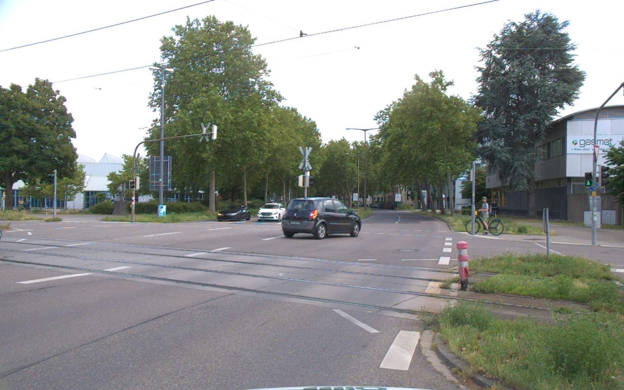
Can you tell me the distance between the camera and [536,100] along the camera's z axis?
45.6 metres

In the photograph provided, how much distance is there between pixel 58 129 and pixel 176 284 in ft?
182

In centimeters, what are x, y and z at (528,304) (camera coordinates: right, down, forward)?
(321, 163, 797)

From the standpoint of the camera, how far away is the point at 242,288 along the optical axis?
9271 mm

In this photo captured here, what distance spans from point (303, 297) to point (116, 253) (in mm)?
8530

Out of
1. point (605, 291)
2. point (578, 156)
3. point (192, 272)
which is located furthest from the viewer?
point (578, 156)

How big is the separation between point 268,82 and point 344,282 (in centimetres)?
4368

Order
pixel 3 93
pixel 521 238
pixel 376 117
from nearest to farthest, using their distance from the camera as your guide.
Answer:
1. pixel 521 238
2. pixel 3 93
3. pixel 376 117

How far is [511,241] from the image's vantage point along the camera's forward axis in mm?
21463

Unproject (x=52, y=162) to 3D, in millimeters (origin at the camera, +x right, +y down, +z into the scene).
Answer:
(-25963, -2735, 51533)

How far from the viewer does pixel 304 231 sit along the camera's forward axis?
20072 mm

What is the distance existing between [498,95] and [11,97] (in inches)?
1751

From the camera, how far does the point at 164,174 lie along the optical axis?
41874mm

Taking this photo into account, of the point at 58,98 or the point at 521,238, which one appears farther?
the point at 58,98

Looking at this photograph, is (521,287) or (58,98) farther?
(58,98)

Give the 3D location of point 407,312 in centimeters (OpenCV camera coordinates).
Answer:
(125, 160, 729)

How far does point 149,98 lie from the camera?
52.7 m

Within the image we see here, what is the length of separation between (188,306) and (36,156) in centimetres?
4932

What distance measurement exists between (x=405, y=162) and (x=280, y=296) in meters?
60.3

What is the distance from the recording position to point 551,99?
44.3 meters

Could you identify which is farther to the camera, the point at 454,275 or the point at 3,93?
the point at 3,93

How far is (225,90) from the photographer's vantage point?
175 feet

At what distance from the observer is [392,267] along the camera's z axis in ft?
40.6
